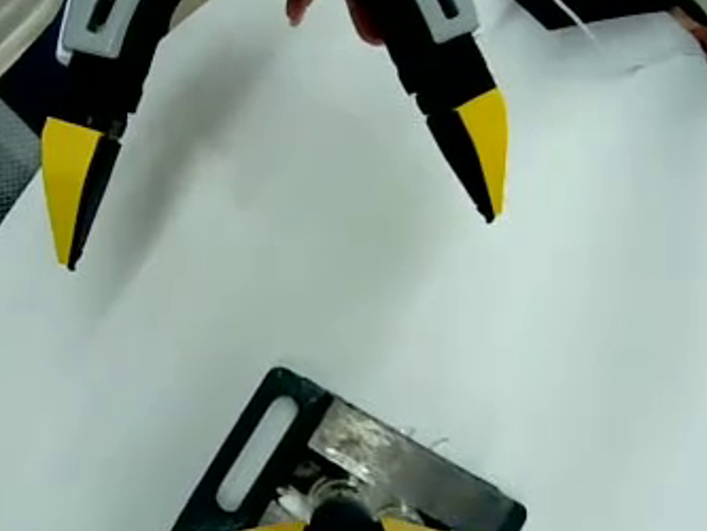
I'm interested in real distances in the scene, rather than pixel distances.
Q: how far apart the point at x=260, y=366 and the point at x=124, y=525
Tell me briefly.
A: They're about 101 mm apart.
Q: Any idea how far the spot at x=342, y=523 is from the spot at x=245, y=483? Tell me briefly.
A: Estimated: 80 mm.
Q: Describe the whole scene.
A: Two black and gray gripper arms with yellow-sided tips reach in from the top over a plain white surface. At the bottom is a dark object with a slot at one end and a shiny gray strip, partly hidden by something black and yellow at the edge of the view. Part of a hand and some dark items can be seen along the top.
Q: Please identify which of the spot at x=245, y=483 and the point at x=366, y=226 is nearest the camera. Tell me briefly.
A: The spot at x=245, y=483 is the nearer one.
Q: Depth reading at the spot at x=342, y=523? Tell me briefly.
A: Its depth is about 111 mm.
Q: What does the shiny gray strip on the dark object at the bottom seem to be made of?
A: Metal
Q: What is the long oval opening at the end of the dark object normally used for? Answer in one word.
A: Carrying
